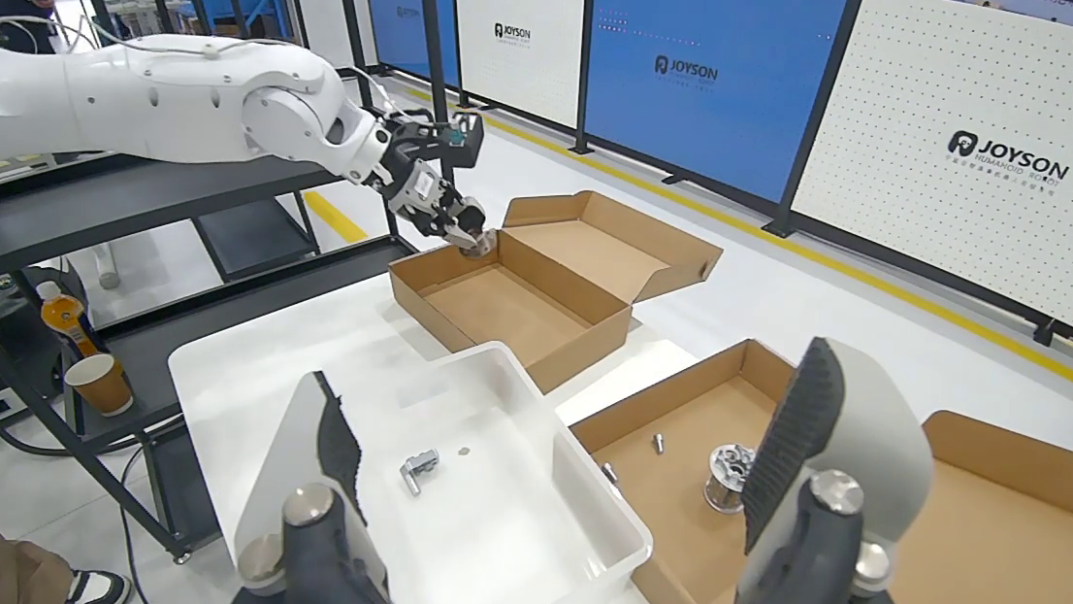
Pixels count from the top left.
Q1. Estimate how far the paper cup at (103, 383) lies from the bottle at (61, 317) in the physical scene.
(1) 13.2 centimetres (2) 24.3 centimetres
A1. (1) 13.2 centimetres

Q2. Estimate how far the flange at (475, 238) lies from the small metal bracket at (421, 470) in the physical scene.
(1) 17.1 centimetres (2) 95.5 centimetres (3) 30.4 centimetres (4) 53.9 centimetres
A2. (3) 30.4 centimetres

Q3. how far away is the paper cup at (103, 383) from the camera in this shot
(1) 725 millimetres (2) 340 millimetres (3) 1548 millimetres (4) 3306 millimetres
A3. (1) 725 millimetres

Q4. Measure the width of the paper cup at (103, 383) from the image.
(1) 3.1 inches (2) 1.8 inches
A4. (1) 3.1 inches

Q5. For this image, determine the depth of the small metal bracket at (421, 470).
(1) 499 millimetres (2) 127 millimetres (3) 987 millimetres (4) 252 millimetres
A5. (1) 499 millimetres

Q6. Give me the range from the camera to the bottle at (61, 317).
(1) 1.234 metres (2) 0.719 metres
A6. (2) 0.719 metres

